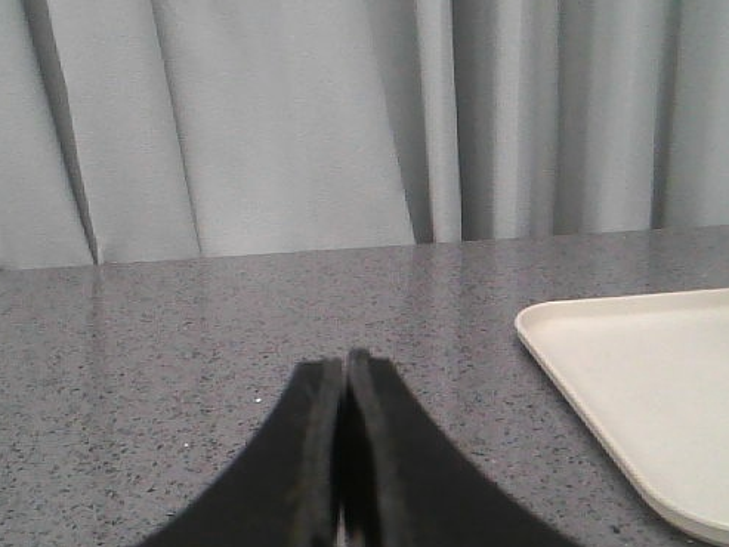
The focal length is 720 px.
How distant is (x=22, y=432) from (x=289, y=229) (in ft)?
1.05

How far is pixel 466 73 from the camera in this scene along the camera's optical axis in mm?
637

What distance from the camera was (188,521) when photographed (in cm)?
7.1

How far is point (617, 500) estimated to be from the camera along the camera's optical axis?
28.6cm

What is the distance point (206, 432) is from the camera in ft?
1.15

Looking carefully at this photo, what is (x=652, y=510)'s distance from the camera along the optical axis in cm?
28.0

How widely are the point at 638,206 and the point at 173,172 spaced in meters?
0.41

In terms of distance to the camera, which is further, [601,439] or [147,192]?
[147,192]

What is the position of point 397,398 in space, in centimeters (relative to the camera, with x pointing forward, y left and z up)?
(10.4, -0.5, -1.8)

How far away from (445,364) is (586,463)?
11.2 cm

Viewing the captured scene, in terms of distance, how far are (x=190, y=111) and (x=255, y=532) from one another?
58.0 centimetres

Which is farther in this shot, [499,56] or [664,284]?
[499,56]

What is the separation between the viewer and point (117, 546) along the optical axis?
28.0 centimetres

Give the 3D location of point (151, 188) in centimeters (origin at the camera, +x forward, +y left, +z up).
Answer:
(60.4, 17.9, 7.2)

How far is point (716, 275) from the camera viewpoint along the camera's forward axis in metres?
0.53

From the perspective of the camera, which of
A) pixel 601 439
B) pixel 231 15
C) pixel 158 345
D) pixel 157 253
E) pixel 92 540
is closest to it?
pixel 92 540

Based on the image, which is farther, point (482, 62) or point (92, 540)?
point (482, 62)

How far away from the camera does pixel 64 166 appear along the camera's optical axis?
599 mm

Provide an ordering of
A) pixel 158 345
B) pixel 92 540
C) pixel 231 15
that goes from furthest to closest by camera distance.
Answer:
pixel 231 15
pixel 158 345
pixel 92 540

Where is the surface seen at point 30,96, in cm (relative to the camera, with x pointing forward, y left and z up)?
(57.2, 26.8, 14.2)

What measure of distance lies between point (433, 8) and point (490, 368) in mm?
329

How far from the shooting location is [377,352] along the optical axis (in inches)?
16.87

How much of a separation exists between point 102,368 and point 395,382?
13.85 inches
